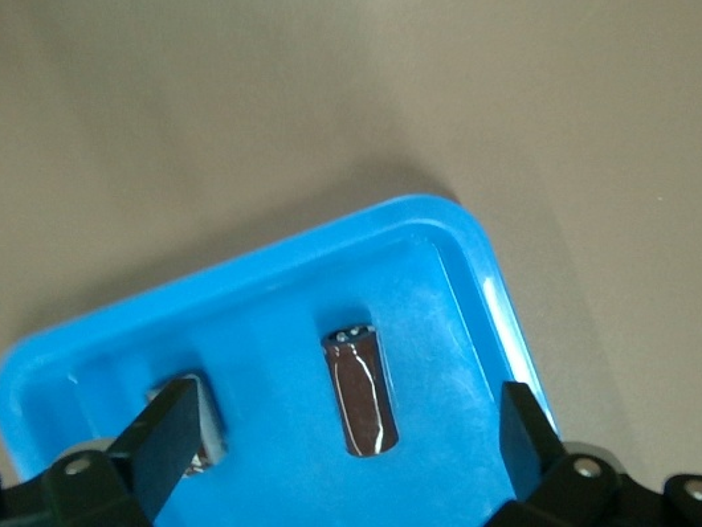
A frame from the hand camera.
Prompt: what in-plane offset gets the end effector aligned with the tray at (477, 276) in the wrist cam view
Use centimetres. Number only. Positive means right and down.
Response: +5.6, -2.6

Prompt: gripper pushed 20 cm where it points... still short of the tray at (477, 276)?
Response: nope

